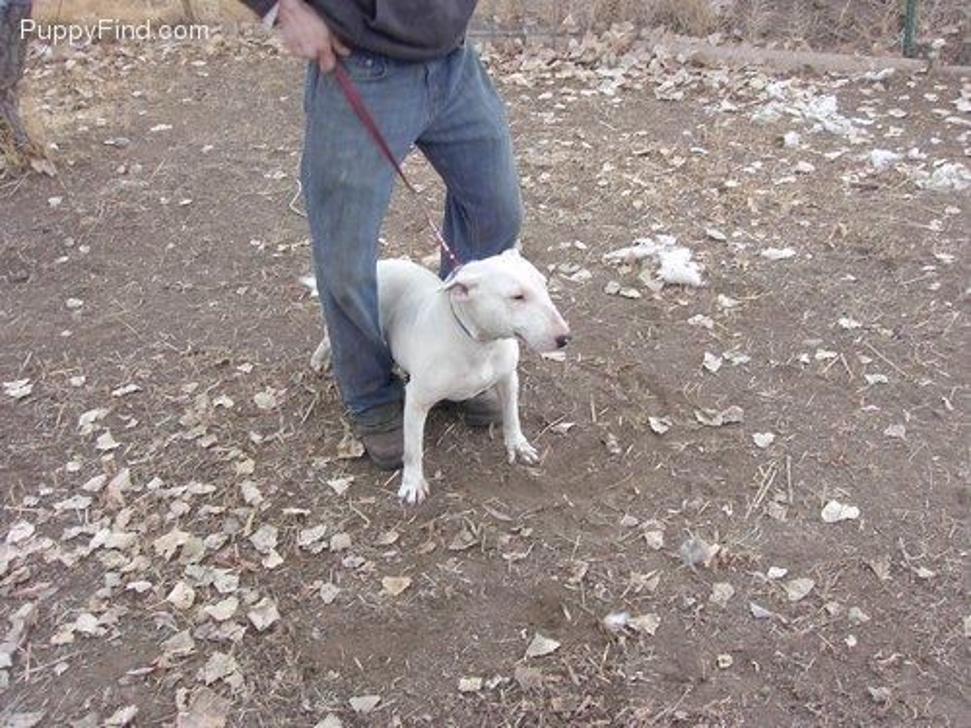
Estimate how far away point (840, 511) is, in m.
3.096
